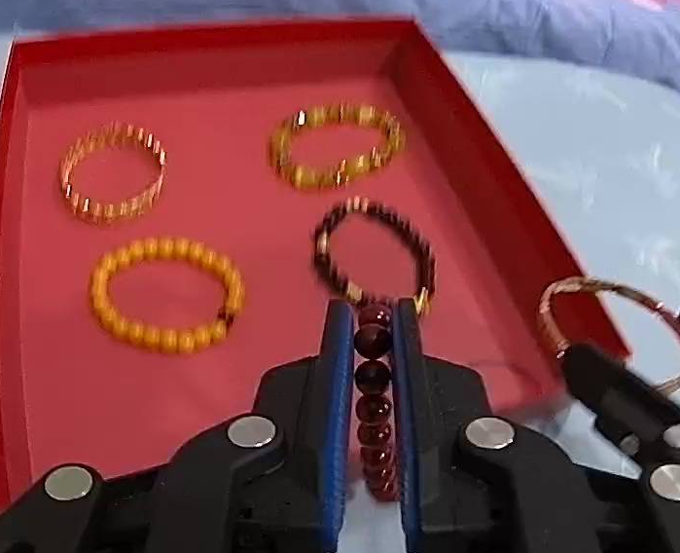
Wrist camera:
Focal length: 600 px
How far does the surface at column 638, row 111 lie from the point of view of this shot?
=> Looks like 40.7 cm.
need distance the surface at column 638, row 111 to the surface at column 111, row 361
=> Roughly 40.0 cm.
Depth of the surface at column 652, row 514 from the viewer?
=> About 6.1 cm from the camera.
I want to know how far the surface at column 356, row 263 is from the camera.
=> 29.0 cm from the camera.
